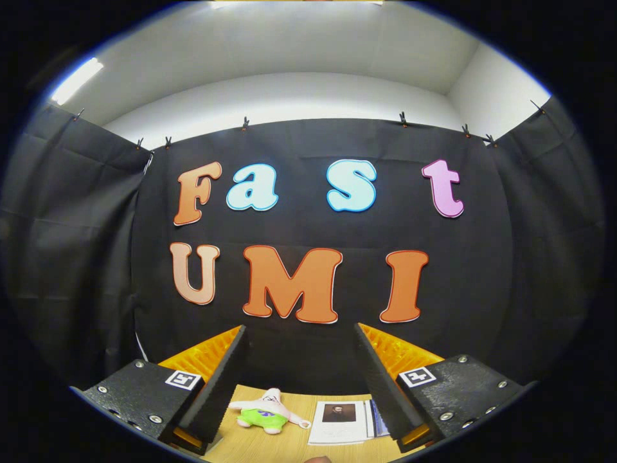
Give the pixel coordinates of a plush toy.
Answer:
(268, 411)

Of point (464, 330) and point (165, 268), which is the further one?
point (165, 268)

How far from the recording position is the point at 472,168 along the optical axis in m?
0.767

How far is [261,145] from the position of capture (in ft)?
3.123

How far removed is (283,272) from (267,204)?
12.90 inches

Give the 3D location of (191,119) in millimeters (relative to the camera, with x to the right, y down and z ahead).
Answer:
(-890, -1004, 1223)

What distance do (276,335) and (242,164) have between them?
89.1 cm

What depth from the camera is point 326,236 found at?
0.794 metres

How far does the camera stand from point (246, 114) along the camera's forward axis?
3.890ft

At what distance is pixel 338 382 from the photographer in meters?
0.632

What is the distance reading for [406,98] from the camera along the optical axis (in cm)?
129.5

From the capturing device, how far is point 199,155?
3.328ft

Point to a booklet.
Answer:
(339,421)

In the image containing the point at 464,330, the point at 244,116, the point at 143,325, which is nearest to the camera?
the point at 464,330

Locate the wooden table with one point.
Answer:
(295, 444)

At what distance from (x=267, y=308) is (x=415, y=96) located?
6.917 feet

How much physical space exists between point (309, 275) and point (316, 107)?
4.419 feet

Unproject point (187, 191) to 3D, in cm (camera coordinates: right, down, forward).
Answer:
(-63.1, -24.9, 95.9)

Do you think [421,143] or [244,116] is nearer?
[421,143]

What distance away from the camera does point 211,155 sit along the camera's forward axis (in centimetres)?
99.5
